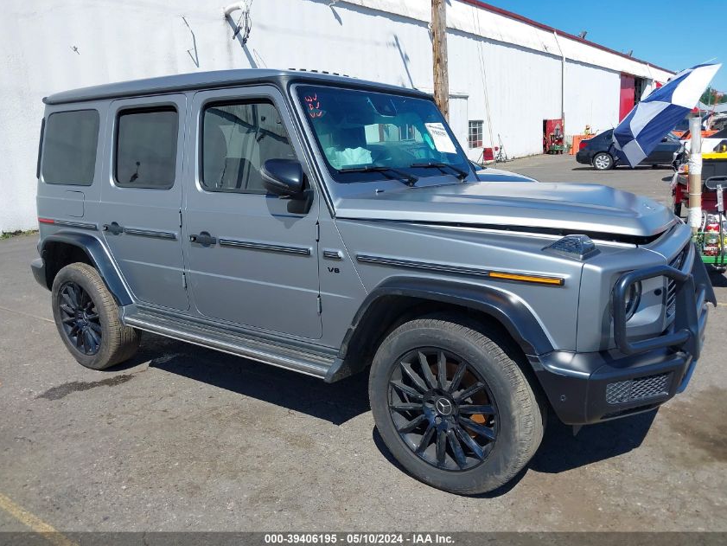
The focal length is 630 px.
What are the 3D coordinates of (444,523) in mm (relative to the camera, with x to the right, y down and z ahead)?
(375, 1153, 2910)

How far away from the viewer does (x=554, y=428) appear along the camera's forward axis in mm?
3768

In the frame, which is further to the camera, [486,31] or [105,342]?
[486,31]

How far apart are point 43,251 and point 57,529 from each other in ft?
9.09

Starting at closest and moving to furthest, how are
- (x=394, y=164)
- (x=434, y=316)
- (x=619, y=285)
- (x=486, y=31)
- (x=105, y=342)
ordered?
1. (x=619, y=285)
2. (x=434, y=316)
3. (x=394, y=164)
4. (x=105, y=342)
5. (x=486, y=31)

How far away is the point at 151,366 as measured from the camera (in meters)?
5.12

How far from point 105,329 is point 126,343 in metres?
0.19

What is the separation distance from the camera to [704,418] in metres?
3.79

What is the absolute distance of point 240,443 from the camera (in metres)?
3.74

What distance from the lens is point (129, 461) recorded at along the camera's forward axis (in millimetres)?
3590

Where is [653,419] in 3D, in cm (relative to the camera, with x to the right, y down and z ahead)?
(176, 89, 382)

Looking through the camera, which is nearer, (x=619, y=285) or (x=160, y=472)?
(x=619, y=285)

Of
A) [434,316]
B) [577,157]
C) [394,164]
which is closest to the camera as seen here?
[434,316]

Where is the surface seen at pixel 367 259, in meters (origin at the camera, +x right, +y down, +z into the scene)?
(0.02, -0.07, 3.21)

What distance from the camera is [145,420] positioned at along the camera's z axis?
410 cm

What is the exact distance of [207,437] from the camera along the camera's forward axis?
383cm

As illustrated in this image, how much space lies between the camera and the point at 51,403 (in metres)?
4.45

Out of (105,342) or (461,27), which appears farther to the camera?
(461,27)

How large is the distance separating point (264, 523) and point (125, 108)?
299cm

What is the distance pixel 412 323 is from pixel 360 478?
0.91m

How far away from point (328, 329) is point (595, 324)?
4.76ft

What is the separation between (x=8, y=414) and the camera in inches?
169

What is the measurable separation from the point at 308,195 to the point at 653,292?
176 centimetres
